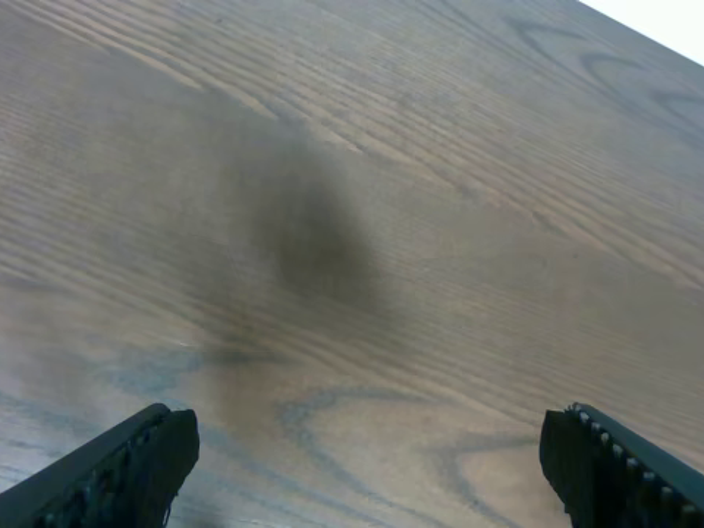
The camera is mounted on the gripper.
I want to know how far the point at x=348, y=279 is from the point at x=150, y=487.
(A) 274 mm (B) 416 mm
A
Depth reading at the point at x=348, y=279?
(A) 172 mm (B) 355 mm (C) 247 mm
B
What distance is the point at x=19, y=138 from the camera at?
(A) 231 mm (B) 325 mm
B
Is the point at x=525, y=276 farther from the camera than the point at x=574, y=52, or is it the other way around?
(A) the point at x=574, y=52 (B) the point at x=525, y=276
A
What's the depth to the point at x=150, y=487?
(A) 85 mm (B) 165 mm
A
